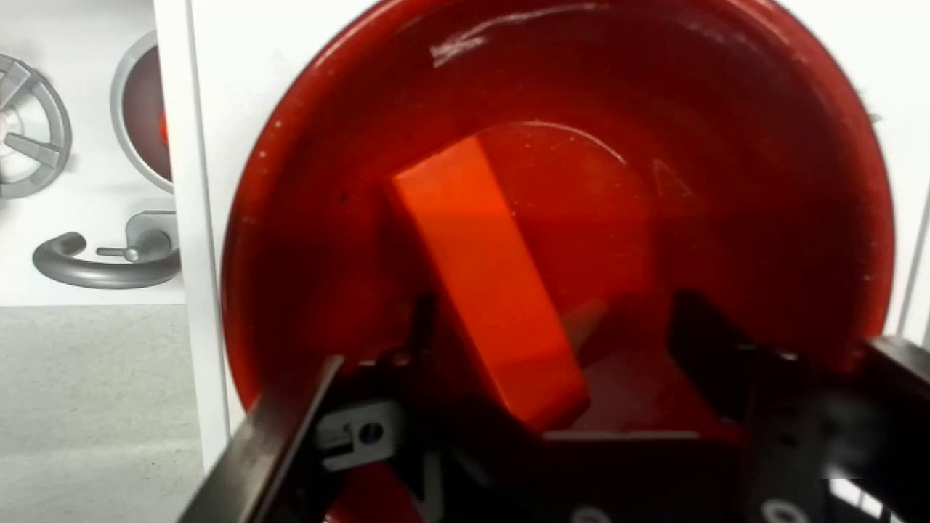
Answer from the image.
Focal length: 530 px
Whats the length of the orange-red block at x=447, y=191 85 millimetres
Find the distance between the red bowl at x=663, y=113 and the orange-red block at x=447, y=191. 61 millimetres
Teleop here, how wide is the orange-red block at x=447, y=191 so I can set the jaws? 28 millimetres
